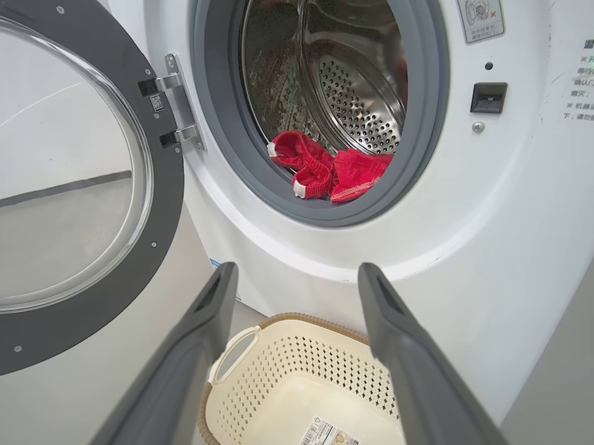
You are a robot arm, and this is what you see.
the point at (149, 211) camera depth: 46.2 centimetres.
camera-to-point at (189, 112) distance: 46.6 centimetres.
less depth (the point at (167, 143) vs the point at (497, 157)): The point at (497, 157).
the point at (523, 38) camera depth: 20.0 centimetres.
the point at (494, 136) vs the point at (309, 372) nearer: The point at (494, 136).
